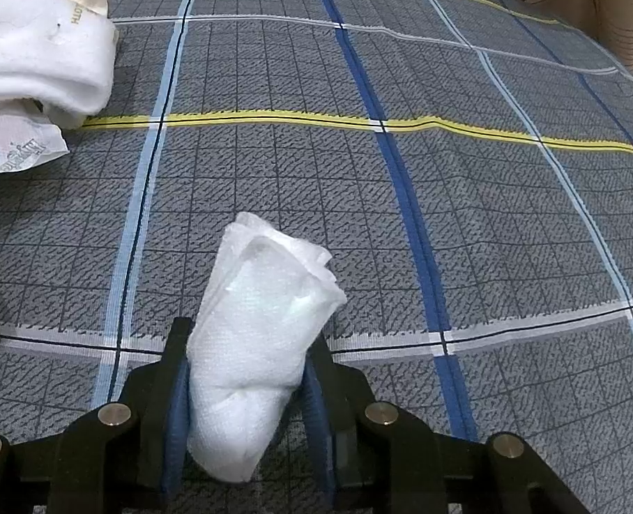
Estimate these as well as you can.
<question>Relative to the camera, is point (40, 3) farther off than point (44, 317)? Return a boolean.</question>
<answer>true</answer>
<question>distance point (58, 162) and point (202, 257)
Reply in plain English.</question>
<answer>The vector from point (58, 162) to point (202, 257) has a length of 8 cm.</answer>
<question>Who is nearer to the camera, point (242, 199) or point (604, 151)? Reply in plain English.</question>
<answer>Of point (242, 199) and point (604, 151), the lower depth value goes to point (242, 199).</answer>
<question>Farther one, point (434, 175) or point (58, 162)? Reply in plain English.</question>
<answer>Ranking point (434, 175) and point (58, 162) by depth, the farther comes out as point (434, 175).</answer>
<question>How far back from the lens is point (202, 257)? Reply in plain English.</question>
<answer>Point (202, 257) lies at roughly 14 cm from the camera.</answer>
